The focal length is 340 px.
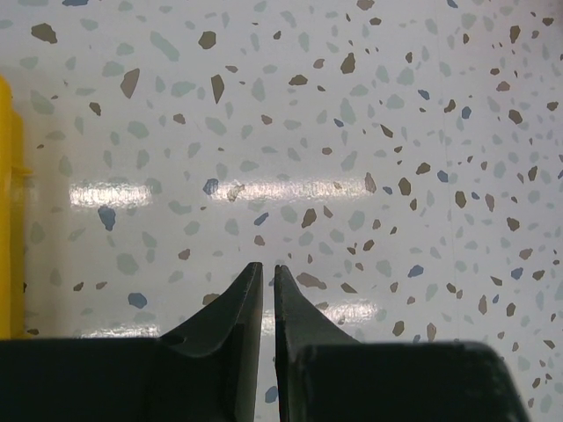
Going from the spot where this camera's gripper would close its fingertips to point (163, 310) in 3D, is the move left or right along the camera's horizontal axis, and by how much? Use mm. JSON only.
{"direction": "left", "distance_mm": 97}

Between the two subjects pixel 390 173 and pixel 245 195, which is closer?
pixel 245 195

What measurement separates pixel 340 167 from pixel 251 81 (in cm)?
11.8

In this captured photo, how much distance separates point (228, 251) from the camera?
0.306m

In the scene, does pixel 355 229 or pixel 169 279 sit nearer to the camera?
pixel 169 279

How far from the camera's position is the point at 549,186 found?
409 mm

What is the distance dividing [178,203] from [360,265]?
7.17 inches

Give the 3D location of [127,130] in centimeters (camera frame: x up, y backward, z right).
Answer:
(7.1, -28.9, -13.5)

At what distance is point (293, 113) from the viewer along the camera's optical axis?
329 mm

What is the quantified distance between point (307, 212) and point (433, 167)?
0.496ft

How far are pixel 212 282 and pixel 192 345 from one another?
0.241 meters

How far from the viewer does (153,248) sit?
0.290m

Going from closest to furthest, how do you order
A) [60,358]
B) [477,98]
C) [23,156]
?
[60,358] → [23,156] → [477,98]

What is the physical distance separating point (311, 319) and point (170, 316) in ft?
0.773

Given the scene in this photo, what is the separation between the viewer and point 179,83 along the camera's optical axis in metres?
0.303

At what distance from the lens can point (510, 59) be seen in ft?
1.325

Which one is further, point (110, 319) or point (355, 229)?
point (355, 229)

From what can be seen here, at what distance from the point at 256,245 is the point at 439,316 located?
0.688ft

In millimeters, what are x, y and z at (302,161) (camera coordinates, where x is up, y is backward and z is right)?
(50, -329, 14)

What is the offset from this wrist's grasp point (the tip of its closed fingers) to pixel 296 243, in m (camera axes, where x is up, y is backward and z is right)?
(-0.003, -0.175, 0.017)

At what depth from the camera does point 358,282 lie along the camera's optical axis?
1.106ft

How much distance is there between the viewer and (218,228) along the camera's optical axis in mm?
305

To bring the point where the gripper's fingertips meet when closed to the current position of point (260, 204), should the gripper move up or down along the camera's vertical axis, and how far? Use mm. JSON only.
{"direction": "up", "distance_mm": 33}

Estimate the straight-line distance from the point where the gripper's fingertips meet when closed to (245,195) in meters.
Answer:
0.172

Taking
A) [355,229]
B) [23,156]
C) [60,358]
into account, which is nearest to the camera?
[60,358]

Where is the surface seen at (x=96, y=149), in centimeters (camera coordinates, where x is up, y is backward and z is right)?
(5.3, -28.2, -15.8)

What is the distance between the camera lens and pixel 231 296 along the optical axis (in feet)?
0.361
